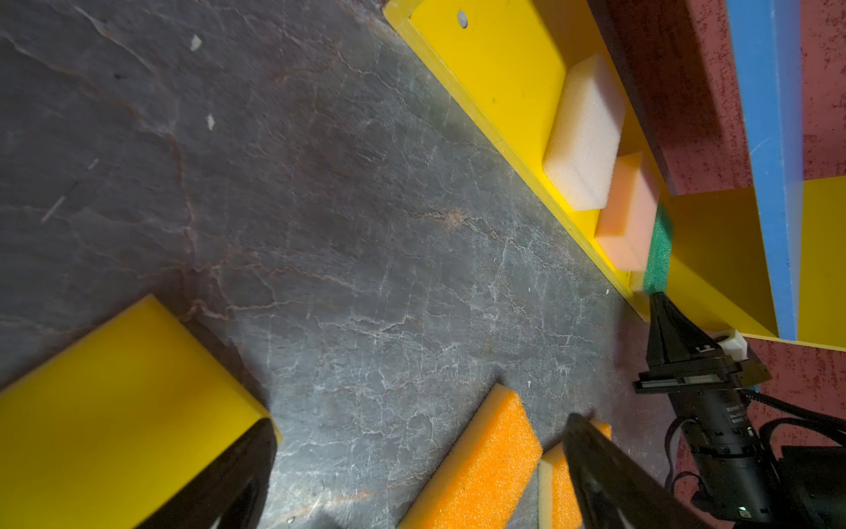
(1) In this wrist-cam shot, is the orange sponge at (x=627, y=217) on the left or the right side of the fingers?
A: right
B: left
Solution: A
(2) What's the left-right separation from the fingertips to the green sponge at (x=650, y=281)?
A: right 29cm
B: left 29cm
Solution: A
(3) would 40cm of forward travel leave the gripper short of the orange sponge at (x=627, y=217)
A: Yes
B: No
Solution: B
